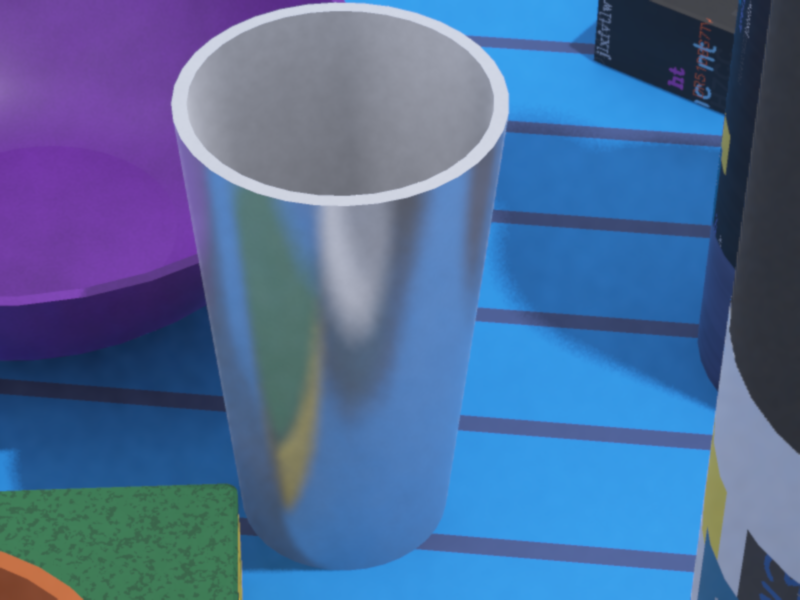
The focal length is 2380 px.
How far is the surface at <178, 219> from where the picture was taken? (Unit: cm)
I'd estimate 62.5 cm.
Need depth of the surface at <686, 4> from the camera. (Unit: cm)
I'd say 65.7 cm.
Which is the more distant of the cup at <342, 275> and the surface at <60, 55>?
The surface at <60, 55>, by depth.
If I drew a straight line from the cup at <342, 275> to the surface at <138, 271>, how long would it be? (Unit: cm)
The distance is about 15.1 cm.
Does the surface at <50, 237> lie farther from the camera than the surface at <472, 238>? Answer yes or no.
Yes.
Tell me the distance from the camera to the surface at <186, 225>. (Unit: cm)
Somewhere near 62.3 cm.
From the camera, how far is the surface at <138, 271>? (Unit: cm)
The camera is 61.0 cm from the surface at <138, 271>.
